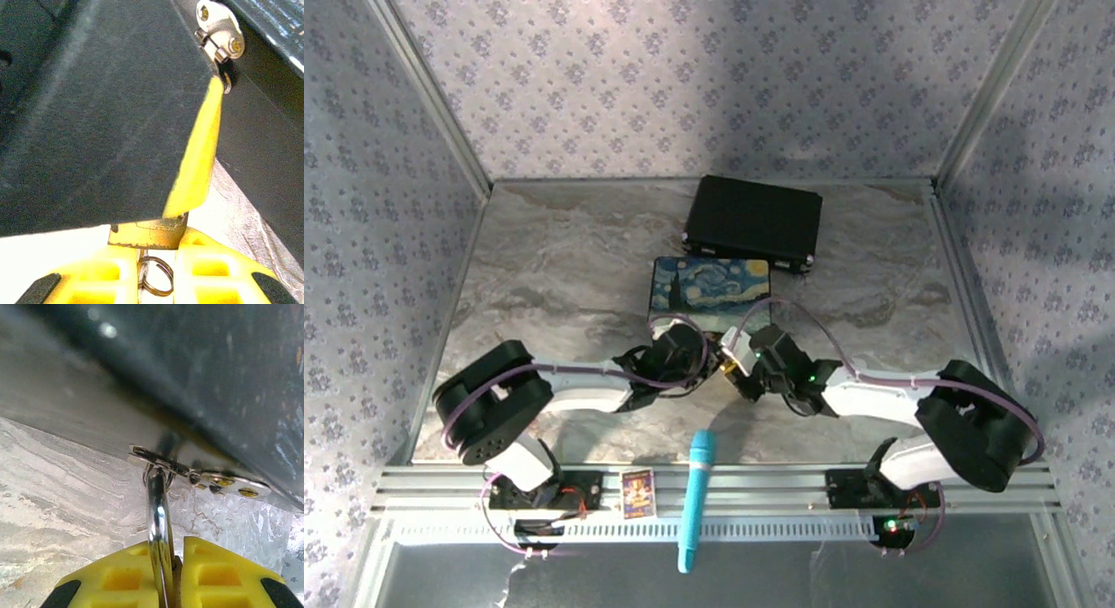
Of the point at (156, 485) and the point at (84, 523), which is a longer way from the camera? The point at (84, 523).
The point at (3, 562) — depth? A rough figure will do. Roughly 95 millimetres.
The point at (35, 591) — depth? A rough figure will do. Roughly 106 millimetres.
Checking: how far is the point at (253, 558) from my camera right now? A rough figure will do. Roughly 335 millimetres.
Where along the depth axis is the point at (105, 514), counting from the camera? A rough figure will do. Roughly 129 millimetres.
